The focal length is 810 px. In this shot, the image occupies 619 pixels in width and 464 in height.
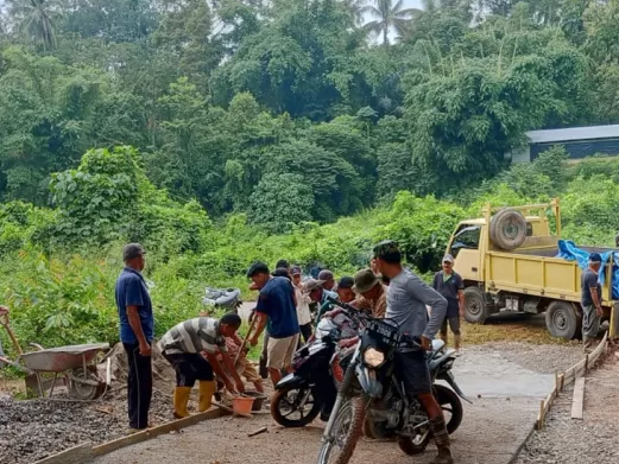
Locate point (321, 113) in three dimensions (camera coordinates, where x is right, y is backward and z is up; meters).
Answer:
(0.65, -44.78, 6.57)

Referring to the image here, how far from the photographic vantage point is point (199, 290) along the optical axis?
610 inches

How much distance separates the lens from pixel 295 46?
4323 centimetres

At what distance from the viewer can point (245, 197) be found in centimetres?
3766

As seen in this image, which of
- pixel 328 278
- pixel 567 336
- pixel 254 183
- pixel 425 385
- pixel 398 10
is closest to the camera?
pixel 425 385

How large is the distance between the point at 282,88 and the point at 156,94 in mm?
7217

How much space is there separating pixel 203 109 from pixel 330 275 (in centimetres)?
2927

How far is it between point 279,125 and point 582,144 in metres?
14.3

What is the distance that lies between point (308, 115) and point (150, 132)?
927 centimetres

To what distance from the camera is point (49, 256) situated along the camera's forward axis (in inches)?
849

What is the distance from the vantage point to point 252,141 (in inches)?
1514

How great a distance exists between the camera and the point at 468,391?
9.83 m

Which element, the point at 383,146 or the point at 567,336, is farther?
the point at 383,146

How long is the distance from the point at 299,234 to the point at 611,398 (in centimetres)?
2048

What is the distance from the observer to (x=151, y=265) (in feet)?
70.1

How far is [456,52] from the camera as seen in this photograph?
138 ft

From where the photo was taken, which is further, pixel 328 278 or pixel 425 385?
pixel 328 278

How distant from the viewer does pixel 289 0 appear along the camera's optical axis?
1764 inches

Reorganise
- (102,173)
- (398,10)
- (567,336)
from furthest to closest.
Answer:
(398,10), (102,173), (567,336)

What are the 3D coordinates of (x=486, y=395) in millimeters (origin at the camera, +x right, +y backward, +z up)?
(2074, -9507, -1922)

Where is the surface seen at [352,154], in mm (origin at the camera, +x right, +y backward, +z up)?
(2088, -39600, 3776)

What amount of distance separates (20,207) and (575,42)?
30725 mm

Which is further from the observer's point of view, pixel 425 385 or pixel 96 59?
pixel 96 59
